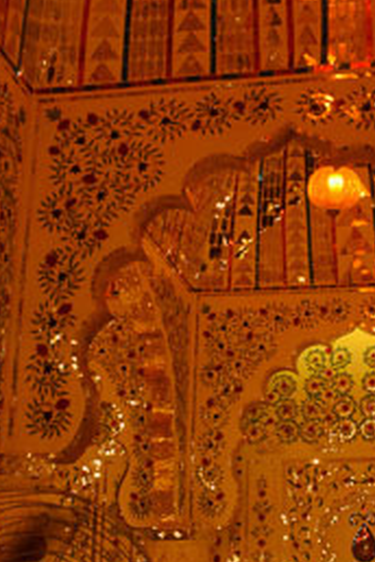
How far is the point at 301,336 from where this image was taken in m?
8.22

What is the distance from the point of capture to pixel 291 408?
9056 millimetres

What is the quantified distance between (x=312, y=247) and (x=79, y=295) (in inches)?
152

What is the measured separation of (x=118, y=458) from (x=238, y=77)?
189 inches

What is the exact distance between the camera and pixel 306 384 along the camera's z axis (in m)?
9.08

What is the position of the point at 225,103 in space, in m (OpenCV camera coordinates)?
(0.16, -0.73, 4.93)

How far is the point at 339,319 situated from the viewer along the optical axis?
8.40 meters

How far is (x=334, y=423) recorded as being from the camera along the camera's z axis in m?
8.89

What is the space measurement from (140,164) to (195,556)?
11.0ft

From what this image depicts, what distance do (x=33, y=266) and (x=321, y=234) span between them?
3837mm

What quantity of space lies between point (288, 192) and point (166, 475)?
210 cm

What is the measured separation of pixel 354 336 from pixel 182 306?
1.54 meters

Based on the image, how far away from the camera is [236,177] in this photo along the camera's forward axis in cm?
769

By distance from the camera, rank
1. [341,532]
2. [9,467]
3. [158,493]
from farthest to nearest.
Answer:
[341,532]
[158,493]
[9,467]

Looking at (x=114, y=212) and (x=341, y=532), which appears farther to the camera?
(x=341, y=532)

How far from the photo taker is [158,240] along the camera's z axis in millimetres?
7579

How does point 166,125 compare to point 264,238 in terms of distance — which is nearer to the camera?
point 166,125

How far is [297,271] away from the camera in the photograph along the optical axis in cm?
854

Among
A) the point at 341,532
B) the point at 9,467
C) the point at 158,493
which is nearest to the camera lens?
the point at 9,467

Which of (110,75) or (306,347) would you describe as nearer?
(110,75)

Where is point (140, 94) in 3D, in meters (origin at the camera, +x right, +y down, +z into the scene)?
(-0.19, -0.78, 5.04)

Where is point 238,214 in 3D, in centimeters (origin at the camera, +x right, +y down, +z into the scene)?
(36, -46, 832)

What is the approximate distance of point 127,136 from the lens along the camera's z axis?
16.4 ft
